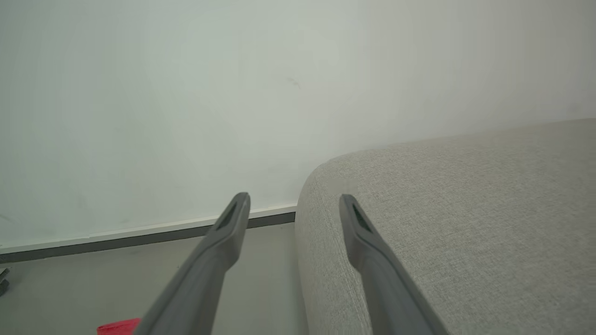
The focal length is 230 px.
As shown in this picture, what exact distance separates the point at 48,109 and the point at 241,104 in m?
0.440

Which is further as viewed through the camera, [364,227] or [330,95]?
[330,95]

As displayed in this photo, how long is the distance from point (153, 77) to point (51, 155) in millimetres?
349

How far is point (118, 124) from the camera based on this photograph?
1.727ft

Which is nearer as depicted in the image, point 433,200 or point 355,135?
point 433,200

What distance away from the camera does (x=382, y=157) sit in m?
0.339

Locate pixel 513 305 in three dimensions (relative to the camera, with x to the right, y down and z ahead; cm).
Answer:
(14.7, 8.1, 14.5)

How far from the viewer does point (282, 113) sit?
22.10 inches

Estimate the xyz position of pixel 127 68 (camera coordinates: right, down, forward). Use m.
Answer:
(-0.361, -0.252, 0.469)

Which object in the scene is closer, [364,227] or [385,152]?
[364,227]

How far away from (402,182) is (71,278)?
0.907 meters

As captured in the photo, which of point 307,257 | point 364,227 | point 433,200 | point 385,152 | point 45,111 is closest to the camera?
point 364,227

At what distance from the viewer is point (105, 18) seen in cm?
41.9

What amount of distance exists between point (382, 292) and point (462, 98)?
717mm

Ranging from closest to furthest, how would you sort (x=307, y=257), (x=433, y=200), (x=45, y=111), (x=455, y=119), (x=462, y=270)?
(x=462, y=270) → (x=433, y=200) → (x=307, y=257) → (x=45, y=111) → (x=455, y=119)

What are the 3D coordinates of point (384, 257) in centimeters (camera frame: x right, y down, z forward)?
(2.9, 2.3, 7.4)

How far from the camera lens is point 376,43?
0.499 metres

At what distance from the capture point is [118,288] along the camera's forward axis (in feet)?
1.959

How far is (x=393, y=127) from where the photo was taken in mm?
616

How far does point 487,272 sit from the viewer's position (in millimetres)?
167

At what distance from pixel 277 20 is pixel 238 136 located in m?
0.270

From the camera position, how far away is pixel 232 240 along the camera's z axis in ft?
0.273

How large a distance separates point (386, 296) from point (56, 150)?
79.4 centimetres
